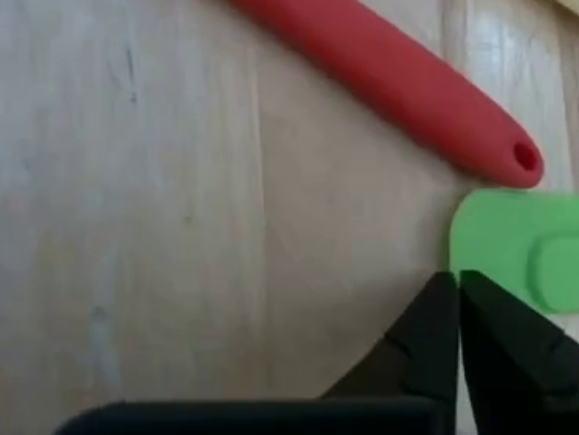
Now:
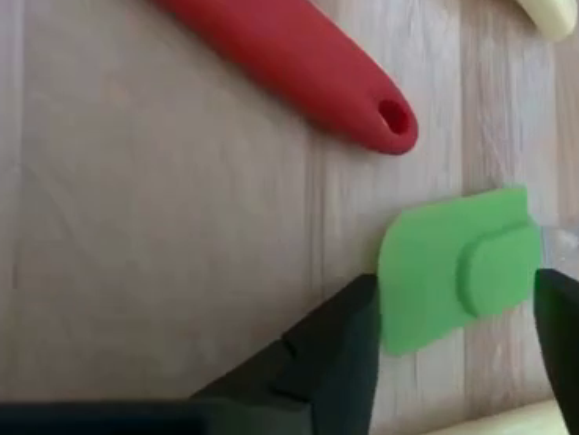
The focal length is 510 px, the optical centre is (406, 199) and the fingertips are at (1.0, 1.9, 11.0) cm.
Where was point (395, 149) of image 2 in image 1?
[526, 183]
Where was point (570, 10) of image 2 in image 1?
out of view
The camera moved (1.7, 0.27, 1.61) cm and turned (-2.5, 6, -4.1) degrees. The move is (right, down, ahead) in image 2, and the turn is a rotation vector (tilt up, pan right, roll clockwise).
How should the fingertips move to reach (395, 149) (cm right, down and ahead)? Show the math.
In image 1: (526, 183)
Lens distortion: small
Corrected for the turn = (526, 183) rotated by (2.5, -6, 4.1) degrees = (473, 168)
Disparity in x = 473 - 395 = 78 px
Pixels from centre = 473 - 406 = 67 px
Depth = (focal length * move right - pixels from centre * move ahead) / disparity = (510 * 1.7 - 67 * 1.61) / 78 = (867 - 107.87) / 78 = 759.13 / 78 = 9.7 cm
Right of the camera = (x - centre x) * depth / focal length = (395 - 406) * 9.7 / 510 = -0.2 cm
Down from the camera = (y - centre y) * depth / focal length = (149 - 199) * 9.7 / 510 = -1.0 cm
From the fingertips = (right, down, depth) - fingertips = (-0.2, -1.0, 9.7) - (1.0, 1.9, 11.0) = (-1.2, -2.9, -1.3) cm
Between the fingers? no
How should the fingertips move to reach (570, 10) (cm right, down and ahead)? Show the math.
In image 1: out of view, so can't triangulate
Depth ~ 14.2 cm
Right of the camera = (x - centre x) * depth / focal length = (570 - 406) * 14.2 / 510 = 4.6 cm
Down from the camera = (y - centre y) * depth / focal length = (10 - 199) * 14.2 / 510 = -5.3 cm
From the fingertips = (right, down, depth) - fingertips = (4.6, -5.3, 14.2) - (1.0, 1.9, 11.0) = (3.6, -7.2, 3.2) cm
Between the fingers? no
